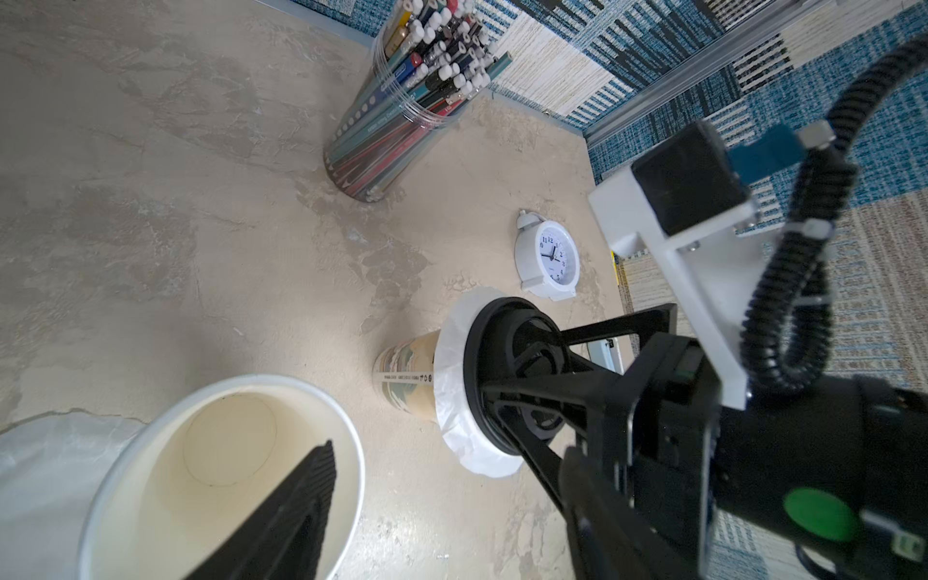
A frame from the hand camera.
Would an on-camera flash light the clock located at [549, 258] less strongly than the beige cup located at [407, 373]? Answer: yes
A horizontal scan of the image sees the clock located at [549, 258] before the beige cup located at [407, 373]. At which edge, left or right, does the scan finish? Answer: left
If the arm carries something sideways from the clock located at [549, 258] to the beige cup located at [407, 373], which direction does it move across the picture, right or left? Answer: left
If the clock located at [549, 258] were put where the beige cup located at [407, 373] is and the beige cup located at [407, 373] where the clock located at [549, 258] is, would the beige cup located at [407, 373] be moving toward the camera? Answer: no
